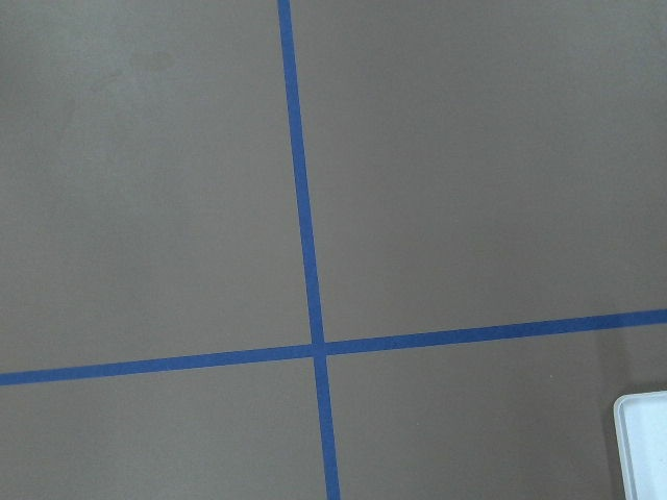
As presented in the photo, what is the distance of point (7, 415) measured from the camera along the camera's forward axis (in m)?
0.404

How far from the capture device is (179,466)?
15.04 inches

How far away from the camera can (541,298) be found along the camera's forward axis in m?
0.356

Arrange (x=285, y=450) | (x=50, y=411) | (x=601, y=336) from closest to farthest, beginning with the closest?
(x=601, y=336), (x=285, y=450), (x=50, y=411)

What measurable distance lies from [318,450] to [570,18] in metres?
0.382

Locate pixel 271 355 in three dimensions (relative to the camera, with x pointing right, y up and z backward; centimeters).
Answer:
(-4.9, -8.0, -37.9)

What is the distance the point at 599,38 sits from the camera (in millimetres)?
364

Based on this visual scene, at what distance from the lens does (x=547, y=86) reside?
367mm

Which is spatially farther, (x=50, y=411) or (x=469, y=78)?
(x=50, y=411)

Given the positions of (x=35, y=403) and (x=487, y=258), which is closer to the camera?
(x=487, y=258)

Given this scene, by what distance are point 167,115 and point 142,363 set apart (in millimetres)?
206

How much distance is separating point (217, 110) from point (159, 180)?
7.5 cm

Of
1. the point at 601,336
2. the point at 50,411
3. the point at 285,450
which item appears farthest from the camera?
the point at 50,411

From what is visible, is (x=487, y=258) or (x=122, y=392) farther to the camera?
(x=122, y=392)

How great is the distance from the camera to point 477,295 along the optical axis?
0.362m

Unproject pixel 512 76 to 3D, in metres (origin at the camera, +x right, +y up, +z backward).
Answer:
(0.136, 0.135, -0.371)

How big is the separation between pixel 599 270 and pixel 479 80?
168 millimetres

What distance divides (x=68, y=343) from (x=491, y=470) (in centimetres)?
34.9

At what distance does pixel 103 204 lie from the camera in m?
0.407

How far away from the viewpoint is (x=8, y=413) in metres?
0.404

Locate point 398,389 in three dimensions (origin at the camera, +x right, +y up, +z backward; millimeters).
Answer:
(49, -102, -364)

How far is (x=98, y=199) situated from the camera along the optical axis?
40.8cm

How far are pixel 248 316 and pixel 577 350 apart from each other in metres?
0.247
